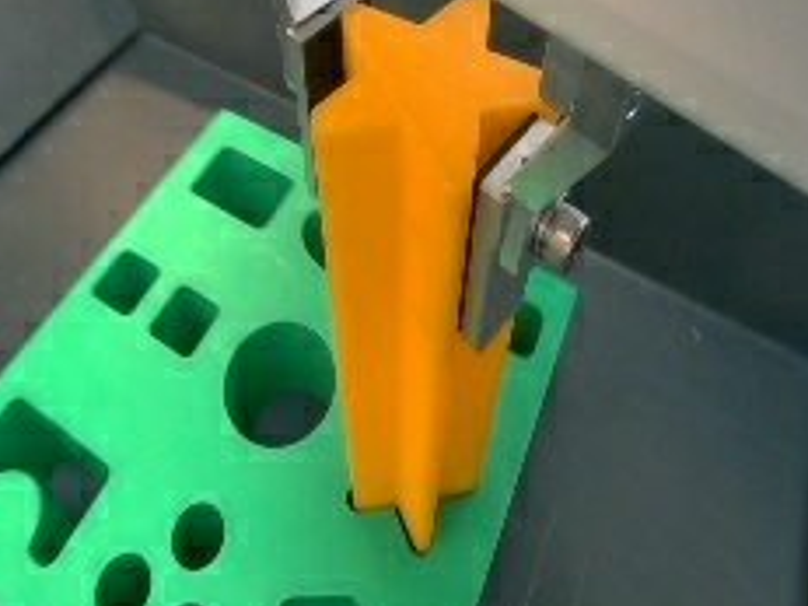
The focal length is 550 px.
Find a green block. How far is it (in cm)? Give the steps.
Location: (124, 495)
Edge pixels: (18, 354), (479, 591)
Apparent size = sqrt((479 - 18)^2 + (591 - 354)^2) = 518 px
Physical size ≈ 23.0 cm
Depth = focal length * physical size / apparent size = 550 * 23.0 / 518 = 24.4 cm
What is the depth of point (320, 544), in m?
0.226
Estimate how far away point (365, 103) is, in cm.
12.3
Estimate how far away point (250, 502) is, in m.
0.233
